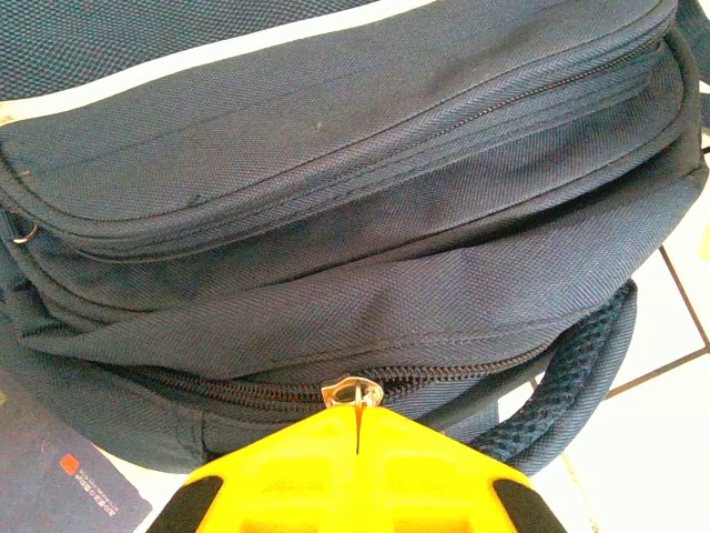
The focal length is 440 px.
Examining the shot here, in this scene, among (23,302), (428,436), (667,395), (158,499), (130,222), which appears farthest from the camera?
(667,395)

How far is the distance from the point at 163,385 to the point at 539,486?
6.96 inches

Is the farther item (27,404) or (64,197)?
(27,404)

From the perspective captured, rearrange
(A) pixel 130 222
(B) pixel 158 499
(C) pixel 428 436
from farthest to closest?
1. (B) pixel 158 499
2. (A) pixel 130 222
3. (C) pixel 428 436

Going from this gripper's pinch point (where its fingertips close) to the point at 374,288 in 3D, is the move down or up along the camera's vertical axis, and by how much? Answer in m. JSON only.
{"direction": "up", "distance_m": 0.028}

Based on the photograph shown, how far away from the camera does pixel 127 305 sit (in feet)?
0.46

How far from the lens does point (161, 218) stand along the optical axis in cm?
12.5

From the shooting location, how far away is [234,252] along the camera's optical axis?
14.2cm

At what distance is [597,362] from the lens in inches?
6.29

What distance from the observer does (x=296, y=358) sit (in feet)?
0.45

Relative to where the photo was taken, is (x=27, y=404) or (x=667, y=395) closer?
(x=27, y=404)

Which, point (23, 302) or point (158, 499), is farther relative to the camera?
point (158, 499)

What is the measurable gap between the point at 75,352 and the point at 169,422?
3.8 centimetres

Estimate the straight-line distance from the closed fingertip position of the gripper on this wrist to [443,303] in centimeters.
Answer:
5.3

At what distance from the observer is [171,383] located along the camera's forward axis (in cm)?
14.7

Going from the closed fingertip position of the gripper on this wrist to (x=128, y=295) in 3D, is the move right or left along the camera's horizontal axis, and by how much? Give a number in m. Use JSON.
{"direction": "left", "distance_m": 0.074}

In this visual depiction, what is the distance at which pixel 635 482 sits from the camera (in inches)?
8.34

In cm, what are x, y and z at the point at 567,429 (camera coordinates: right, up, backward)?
(7.5, -5.6, -15.2)

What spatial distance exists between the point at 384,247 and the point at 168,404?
8.8 centimetres

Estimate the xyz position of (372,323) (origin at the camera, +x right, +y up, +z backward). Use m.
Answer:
(0.006, -0.016, -0.133)

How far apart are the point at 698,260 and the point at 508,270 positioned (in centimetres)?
17.5

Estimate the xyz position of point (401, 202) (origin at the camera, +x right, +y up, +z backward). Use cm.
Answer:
(1.6, 2.2, -14.4)

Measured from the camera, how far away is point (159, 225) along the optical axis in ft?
0.41

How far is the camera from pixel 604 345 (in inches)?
6.38

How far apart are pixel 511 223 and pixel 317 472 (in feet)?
0.35

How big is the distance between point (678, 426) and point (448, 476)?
217 millimetres

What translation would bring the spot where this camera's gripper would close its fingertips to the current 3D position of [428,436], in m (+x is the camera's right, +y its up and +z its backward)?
(0.012, 0.005, 0.017)
